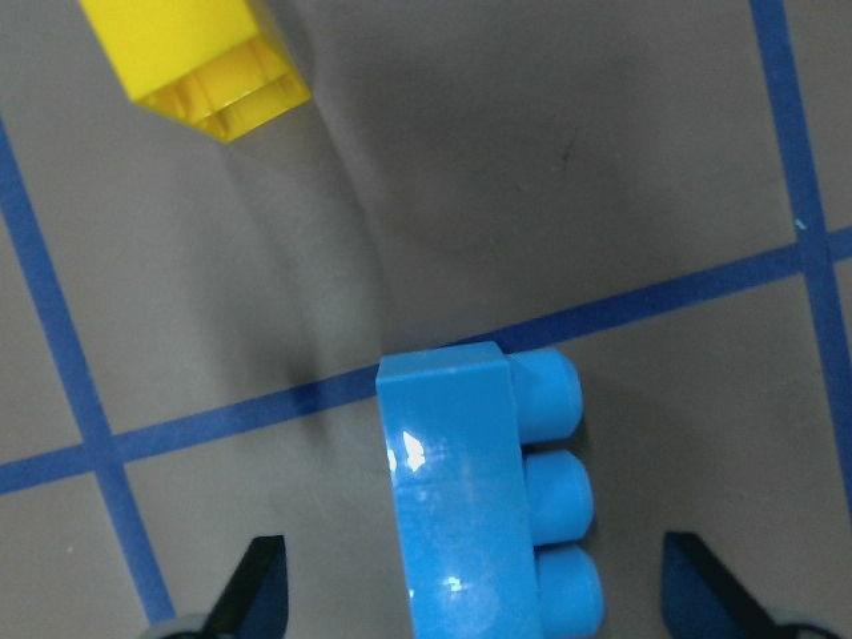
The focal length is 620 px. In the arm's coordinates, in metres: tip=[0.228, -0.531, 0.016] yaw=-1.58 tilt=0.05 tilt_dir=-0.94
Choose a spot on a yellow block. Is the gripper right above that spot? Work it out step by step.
Yellow block: at (208, 63)
Going straight down, the gripper lands at: (477, 543)
Error right in the image ≈ -0.061 m
Error up in the image ≈ 0.119 m
Image right, in the arm's axes = (cos(yaw), sin(yaw)) = (cos(-1.58), sin(-1.58)) = (-0.009, -1.000)
Image up, in the arm's axes = (-sin(yaw), cos(yaw)) = (1.000, -0.009)
Move = error right * image right + error up * image up = -0.061 * (-0.009, -1.000) + 0.119 * (1.000, -0.009) = (0.120, 0.060) m
Target = tip + move = (0.228, -0.531) + (0.120, 0.060) = (0.348, -0.471) m
Length of the move = sqrt(0.120^2 + 0.060^2) = 0.134 m
Lined up (within 0.02 m)? 0.134 >= 0.02, so no
